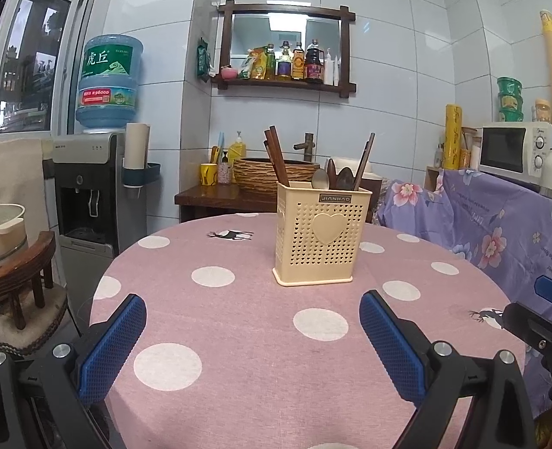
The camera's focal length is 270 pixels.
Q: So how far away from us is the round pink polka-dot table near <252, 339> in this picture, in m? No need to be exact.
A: 0.28 metres.
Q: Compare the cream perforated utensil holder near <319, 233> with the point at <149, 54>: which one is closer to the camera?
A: The cream perforated utensil holder near <319, 233>.
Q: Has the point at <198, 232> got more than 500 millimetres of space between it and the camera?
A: Yes.
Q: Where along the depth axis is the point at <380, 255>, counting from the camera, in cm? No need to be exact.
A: 56 centimetres.
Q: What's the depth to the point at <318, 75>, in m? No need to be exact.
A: 1.16 metres.
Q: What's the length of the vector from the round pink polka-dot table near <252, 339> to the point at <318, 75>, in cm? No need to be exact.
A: 126 centimetres.
